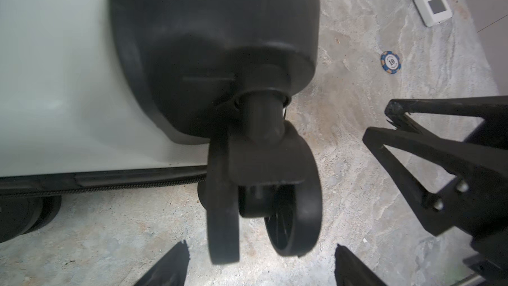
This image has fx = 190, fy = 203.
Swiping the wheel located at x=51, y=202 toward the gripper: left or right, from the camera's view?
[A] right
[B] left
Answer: [A]
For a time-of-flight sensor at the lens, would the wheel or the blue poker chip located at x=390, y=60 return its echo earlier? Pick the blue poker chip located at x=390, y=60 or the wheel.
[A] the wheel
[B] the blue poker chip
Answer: [A]
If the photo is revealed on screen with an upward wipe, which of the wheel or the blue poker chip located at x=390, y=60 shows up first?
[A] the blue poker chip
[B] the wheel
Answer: [B]
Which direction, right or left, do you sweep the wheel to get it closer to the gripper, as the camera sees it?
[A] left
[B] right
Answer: [B]
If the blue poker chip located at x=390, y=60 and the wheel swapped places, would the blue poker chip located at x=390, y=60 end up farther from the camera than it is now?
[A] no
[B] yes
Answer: [A]
